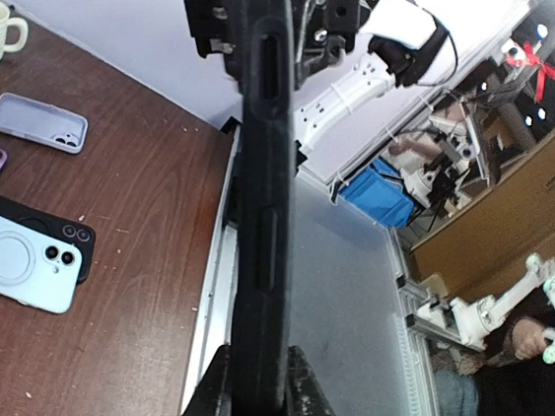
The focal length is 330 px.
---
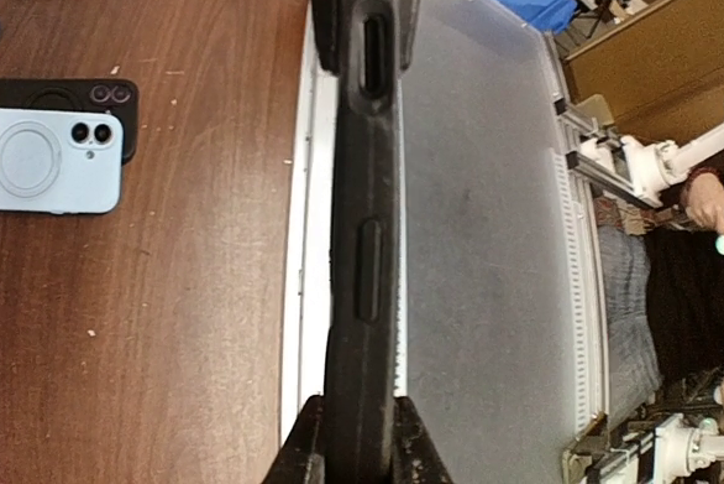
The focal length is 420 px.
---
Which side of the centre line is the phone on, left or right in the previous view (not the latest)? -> Left
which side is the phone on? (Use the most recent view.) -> Left
